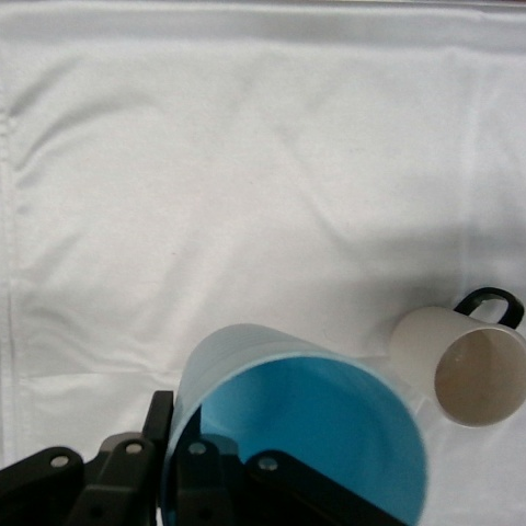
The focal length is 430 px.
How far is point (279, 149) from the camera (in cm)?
40.9
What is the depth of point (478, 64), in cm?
40.6
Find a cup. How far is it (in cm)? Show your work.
Pixel: (473, 366)
Opposite edges: (449, 309), (486, 424)
Apparent span = √((486 - 449)² + (424 - 309)²) = 121 px
Real span ≈ 10.3 cm
Distance from the camera = focal length · real span / apparent span = 430 · 10.3 / 121 = 36.6 cm
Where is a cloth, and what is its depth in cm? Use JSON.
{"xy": [175, 170], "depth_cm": 40.7}
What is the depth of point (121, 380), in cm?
43.4
